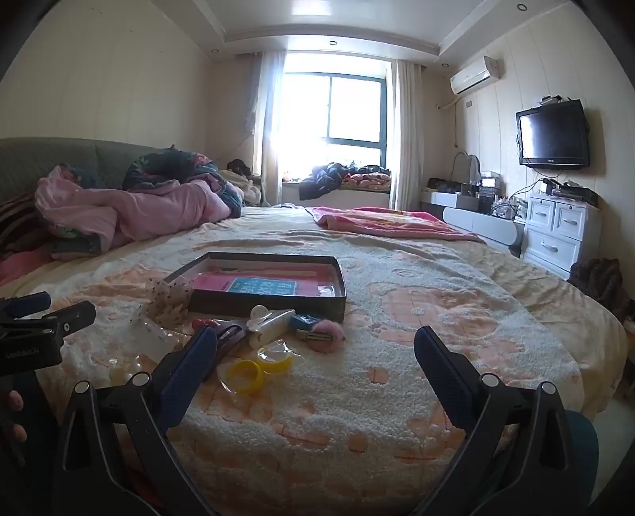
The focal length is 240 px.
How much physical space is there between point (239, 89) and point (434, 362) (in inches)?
141.32

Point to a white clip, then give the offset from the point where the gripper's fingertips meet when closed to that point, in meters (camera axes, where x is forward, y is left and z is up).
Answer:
(269, 321), offset (0.150, 0.055, -0.035)

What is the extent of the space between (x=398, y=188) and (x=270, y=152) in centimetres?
162.9

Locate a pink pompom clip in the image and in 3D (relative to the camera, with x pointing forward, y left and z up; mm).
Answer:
[328,334], at (262, -15, -82)

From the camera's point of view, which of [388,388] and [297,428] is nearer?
[297,428]

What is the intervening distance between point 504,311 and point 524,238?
1.459m

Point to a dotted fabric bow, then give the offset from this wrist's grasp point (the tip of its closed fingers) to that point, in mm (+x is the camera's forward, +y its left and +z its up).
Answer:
[168,301], offset (165, 206, -21)

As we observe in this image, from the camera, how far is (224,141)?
2777 mm

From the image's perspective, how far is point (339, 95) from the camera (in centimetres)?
313.4

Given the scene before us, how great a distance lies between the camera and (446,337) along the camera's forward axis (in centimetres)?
29.1

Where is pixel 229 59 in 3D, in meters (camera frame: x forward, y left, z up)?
(2.427, 1.221, 2.860)

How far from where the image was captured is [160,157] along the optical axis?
117.8 centimetres

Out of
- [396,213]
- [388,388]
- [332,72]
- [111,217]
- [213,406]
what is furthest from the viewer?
[332,72]

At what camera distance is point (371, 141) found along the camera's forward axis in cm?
335.3

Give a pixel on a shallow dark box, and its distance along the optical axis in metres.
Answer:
[278, 303], 0.333 metres

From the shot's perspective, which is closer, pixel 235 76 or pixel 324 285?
pixel 324 285

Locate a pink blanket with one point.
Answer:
(397, 223)

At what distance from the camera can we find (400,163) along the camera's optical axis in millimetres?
2728

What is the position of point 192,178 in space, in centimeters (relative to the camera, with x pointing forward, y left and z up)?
(122.4, 70.7, 47.3)

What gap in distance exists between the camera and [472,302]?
0.403 m

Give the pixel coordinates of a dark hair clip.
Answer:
[228,337]

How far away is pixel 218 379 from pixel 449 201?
2654mm

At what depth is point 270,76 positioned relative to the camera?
2402 millimetres
